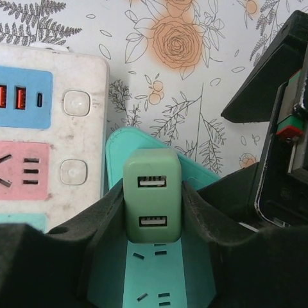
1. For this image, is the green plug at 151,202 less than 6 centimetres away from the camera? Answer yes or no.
No.
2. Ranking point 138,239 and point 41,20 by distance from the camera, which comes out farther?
point 41,20
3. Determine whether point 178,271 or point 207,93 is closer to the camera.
point 178,271
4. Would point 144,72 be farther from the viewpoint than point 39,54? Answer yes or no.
Yes.
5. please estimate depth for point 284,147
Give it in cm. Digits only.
8.8
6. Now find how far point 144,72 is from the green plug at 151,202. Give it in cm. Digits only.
11.5
